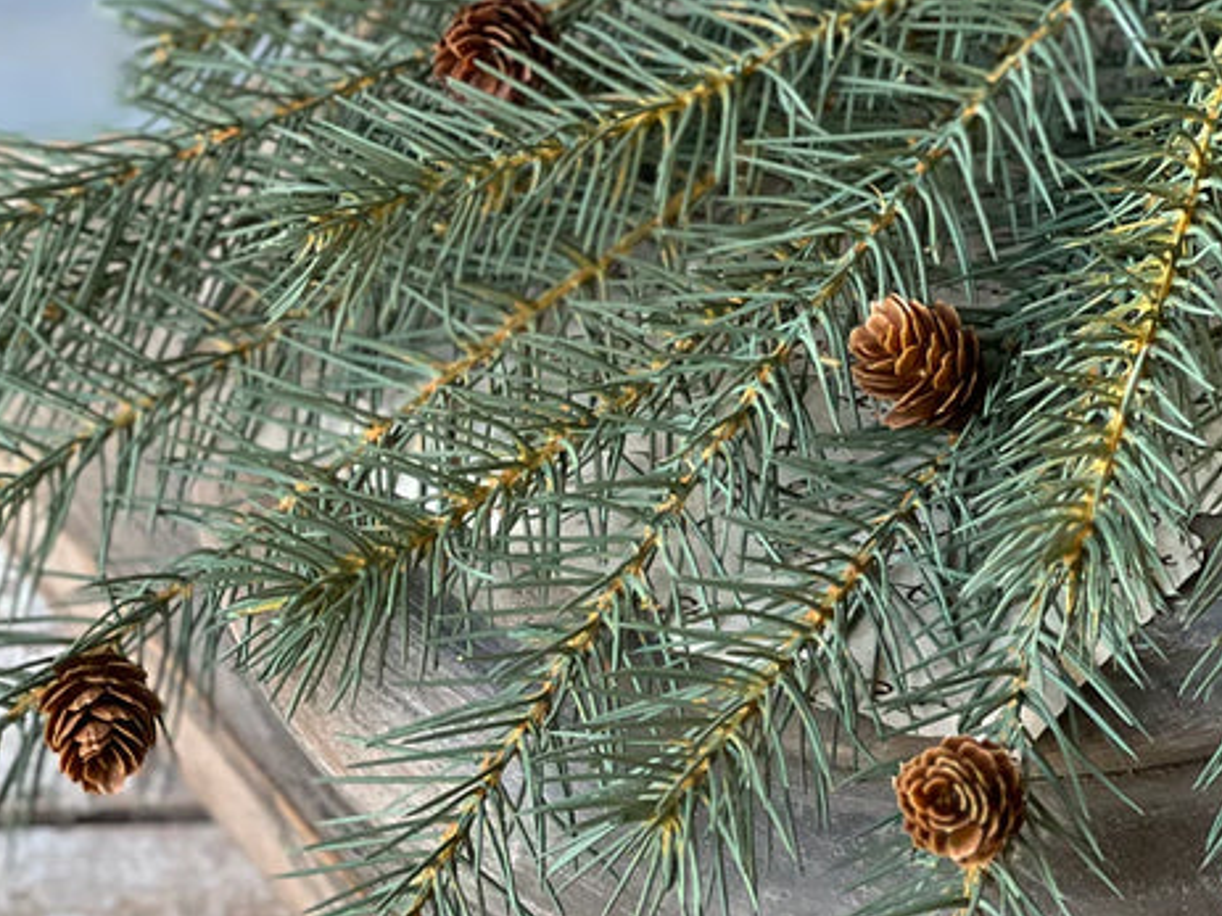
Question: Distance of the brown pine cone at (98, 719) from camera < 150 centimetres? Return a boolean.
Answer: True

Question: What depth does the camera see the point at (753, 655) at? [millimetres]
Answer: 598

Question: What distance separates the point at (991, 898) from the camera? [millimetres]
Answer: 595

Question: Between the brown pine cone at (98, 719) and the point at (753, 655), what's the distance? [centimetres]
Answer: 12

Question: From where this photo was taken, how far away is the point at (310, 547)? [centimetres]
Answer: 61

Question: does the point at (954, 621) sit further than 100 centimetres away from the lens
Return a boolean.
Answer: False

